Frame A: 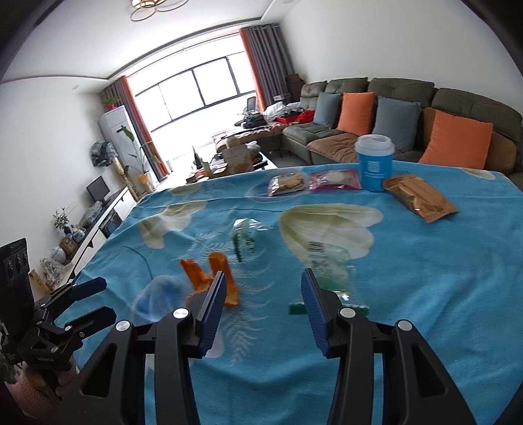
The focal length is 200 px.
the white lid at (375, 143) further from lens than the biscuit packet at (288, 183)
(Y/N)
N
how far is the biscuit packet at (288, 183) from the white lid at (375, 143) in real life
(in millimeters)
151
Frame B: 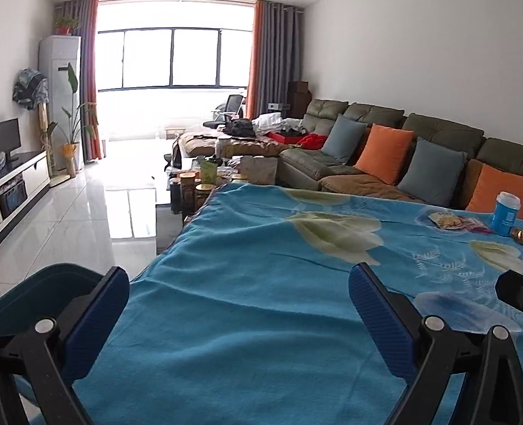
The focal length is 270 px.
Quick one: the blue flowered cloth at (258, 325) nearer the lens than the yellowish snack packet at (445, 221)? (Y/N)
Y
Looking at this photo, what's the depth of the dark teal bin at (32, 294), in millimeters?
268
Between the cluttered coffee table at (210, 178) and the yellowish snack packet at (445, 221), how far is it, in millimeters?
995
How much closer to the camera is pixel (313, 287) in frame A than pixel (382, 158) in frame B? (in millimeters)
1712
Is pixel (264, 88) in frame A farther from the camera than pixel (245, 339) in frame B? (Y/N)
Y
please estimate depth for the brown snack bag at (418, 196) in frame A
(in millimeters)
200
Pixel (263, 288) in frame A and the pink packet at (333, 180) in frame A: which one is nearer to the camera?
pixel (263, 288) in frame A
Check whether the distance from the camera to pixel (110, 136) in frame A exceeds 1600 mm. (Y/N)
Y
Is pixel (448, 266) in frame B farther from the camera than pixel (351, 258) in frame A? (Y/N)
Y
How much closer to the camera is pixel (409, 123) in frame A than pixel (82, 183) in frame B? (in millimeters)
1589
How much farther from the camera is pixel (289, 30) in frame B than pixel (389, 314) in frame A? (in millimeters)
3185
